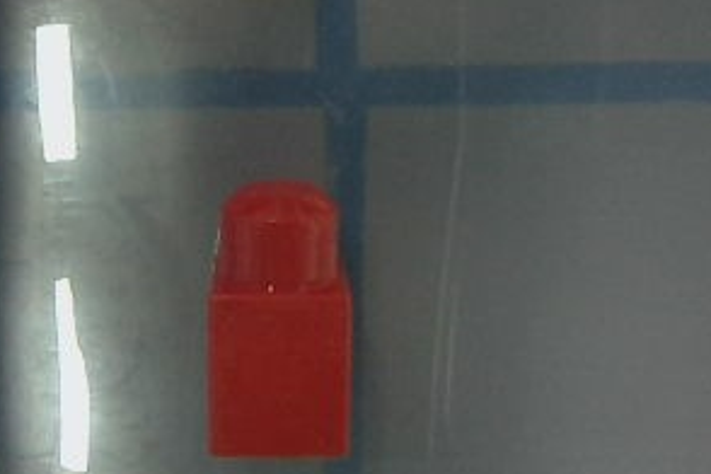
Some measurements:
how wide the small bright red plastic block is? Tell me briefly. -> 0.031 m
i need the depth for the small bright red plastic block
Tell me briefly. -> I'd estimate 0.242 m.
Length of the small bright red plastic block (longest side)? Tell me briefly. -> Estimated 0.062 m.
